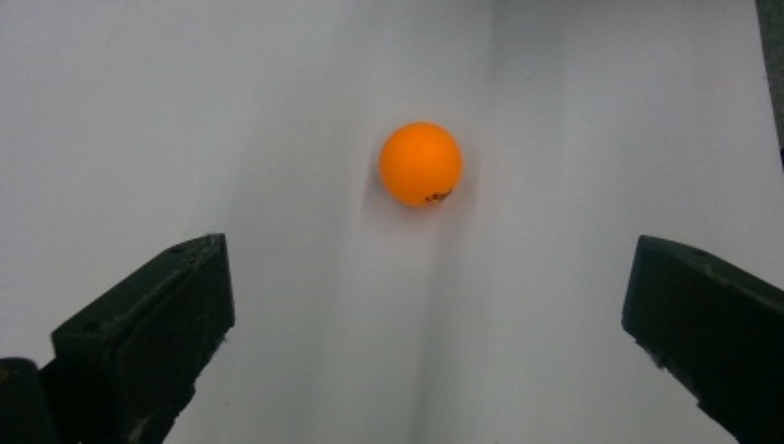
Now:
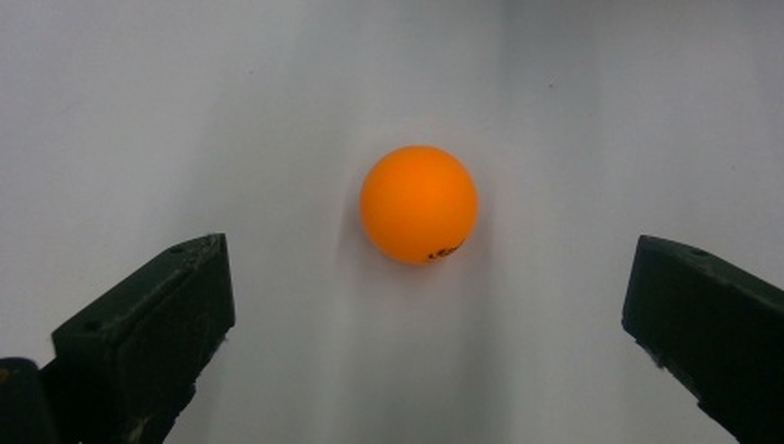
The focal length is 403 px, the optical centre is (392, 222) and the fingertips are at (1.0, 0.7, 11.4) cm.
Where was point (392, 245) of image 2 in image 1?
[401, 190]
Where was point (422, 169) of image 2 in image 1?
[423, 137]
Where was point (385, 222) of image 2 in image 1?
[396, 175]
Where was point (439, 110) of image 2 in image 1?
[439, 97]
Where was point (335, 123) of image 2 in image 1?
[360, 108]
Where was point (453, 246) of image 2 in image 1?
[444, 193]
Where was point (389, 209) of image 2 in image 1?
[399, 166]
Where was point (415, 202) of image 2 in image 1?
[416, 160]
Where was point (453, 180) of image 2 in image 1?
[445, 146]
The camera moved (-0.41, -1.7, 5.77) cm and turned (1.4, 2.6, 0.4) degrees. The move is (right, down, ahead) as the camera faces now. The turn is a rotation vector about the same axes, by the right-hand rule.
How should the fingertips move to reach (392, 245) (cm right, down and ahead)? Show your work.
Same point in image 1: (401, 190)
Lens distortion: small
Without the rotation = (401, 190) rotated by (-1.4, -2.6, -0.4) degrees = (383, 200)
Parallax in y = 200 - 245 = -45 px
Pixels from centre = 200 - 222 = -22 px
Depth = (focal length × move down - pixels from centre × move ahead) / parallax = (403 × (-1.7) - (-22) × 5.77) / (-45) = (-685.1 - (-126.94)) / (-45) = -558.16 / (-45) = 12.4 cm
Right of the camera = (x - centre x) × depth / focal length = (392 - 392) × 12.4 / 403 = 0.0 cm
Down from the camera = (y - centre y) × depth / focal length = (245 - 222) × 12.4 / 403 = 0.7 cm
Offset = (right, down, depth) - fingertips = (0.0, 0.7, 12.4) - (1.0, 0.7, 11.4) = (-1.0, 0.0, 1.0) cm
Would closing now pinch that exact spot? maybe
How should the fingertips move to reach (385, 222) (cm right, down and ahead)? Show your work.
Same point in image 1: (396, 175)
Lens distortion: small
Without the rotation = (396, 175) rotated by (-1.4, -2.6, -0.4) degrees = (377, 185)
Parallax in y = 185 - 222 = -37 px
Pixels from centre = 185 - 222 = -37 px
Depth = (focal length × move down - pixels from centre × move ahead) / parallax = (403 × (-1.7) - (-37) × 5.77) / (-37) = (-685.1 - (-213.49)) / (-37) = -471.61 / (-37) = 12.7 cm
Right of the camera = (x - centre x) × depth / focal length = (385 - 392) × 12.7 / 403 = -0.2 cm
Down from the camera = (y - centre y) × depth / focal length = (222 - 222) × 12.7 / 403 = 0.0 cm
Offset = (right, down, depth) - fingertips = (-0.2, 0.0, 12.7) - (1.0, 0.7, 11.4) = (-1.2, -0.7, 1.3) cm
Would closing now pinch that exact spot? no
